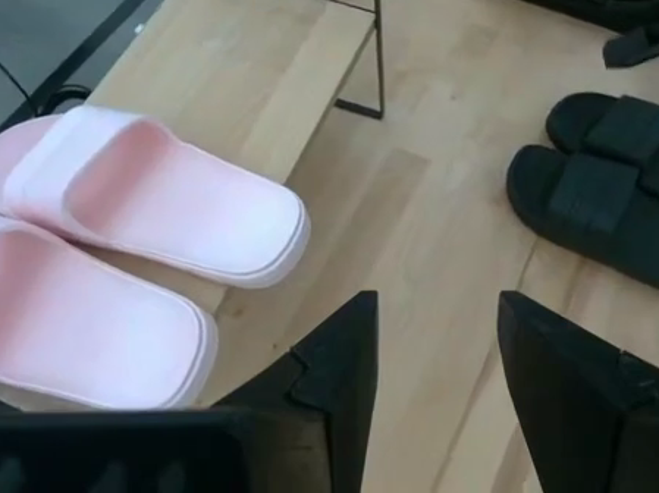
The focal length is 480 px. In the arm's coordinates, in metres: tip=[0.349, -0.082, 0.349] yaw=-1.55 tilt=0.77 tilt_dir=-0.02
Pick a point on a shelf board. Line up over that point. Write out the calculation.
Shelf board: at (251, 53)
Spot straight below the gripper: (399, 413)
Offset right in the picture: about -0.134 m
Offset up in the picture: about 0.288 m
Picture right, in the arm's axes = (cos(yaw), sin(yaw)) = (cos(-1.55), sin(-1.55)) = (0.021, -1.000)
Picture up, in the arm's axes = (-sin(yaw), cos(yaw)) = (1.000, 0.021)
Move = offset right * picture right + offset up * picture up = -0.134 * (0.021, -1.000) + 0.288 * (1.000, 0.021) = (0.285, 0.140) m
New position = tip + move = (0.349, -0.082) + (0.285, 0.140) = (0.634, 0.058) m
Length of the move = sqrt(0.285^2 + 0.140^2) = 0.318 m
Lined up before the move (within 0.02 m)? 0.318 >= 0.02, so no
